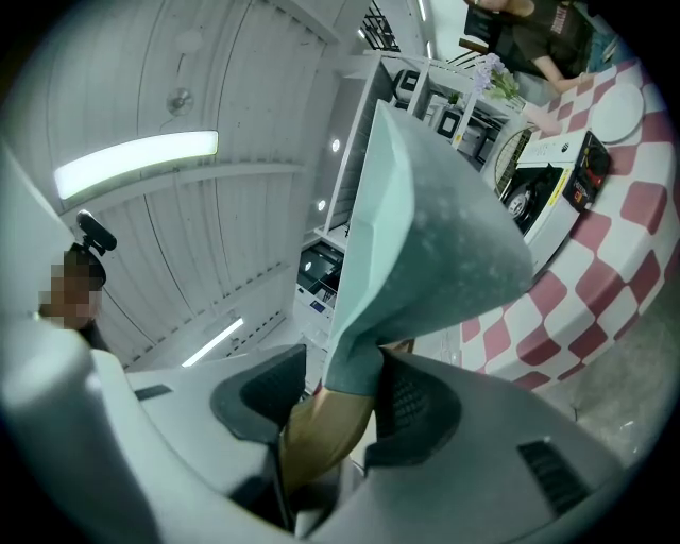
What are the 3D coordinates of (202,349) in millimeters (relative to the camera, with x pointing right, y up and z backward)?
(-2177, -1243, -1947)

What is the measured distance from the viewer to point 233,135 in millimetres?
1133

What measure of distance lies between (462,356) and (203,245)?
2.310m

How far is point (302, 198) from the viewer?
2.387m

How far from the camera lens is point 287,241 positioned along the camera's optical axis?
2895 mm

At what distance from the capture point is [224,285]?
212.4cm

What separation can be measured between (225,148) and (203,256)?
49.30 inches

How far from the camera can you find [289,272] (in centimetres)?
340.9

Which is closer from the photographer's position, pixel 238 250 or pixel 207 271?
pixel 207 271

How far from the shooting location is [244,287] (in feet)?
8.317

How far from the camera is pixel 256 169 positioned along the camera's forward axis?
142.0 centimetres

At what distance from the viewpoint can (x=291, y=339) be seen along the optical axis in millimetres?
4019

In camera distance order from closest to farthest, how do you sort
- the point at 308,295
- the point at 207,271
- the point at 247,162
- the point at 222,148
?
the point at 222,148 < the point at 247,162 < the point at 207,271 < the point at 308,295

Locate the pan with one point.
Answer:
(436,203)

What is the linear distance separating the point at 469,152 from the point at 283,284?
229.37 inches

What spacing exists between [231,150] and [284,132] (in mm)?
736

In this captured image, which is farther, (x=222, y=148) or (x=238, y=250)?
(x=238, y=250)

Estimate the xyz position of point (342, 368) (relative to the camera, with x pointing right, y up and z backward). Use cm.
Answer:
(0.2, -4.6, -6.9)
